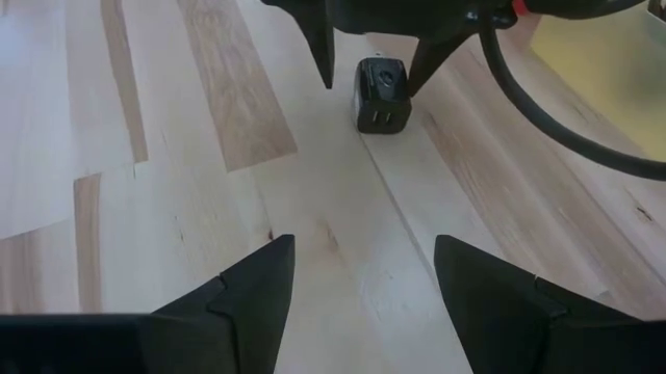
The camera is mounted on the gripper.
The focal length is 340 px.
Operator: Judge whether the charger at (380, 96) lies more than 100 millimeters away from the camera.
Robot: yes
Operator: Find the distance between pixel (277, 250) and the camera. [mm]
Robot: 91 millimeters from the camera.
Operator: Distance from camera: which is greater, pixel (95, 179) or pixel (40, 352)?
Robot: It would be pixel (95, 179).
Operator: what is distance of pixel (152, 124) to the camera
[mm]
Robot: About 223 millimeters from the camera.
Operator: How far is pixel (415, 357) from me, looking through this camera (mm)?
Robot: 166 millimeters or so.
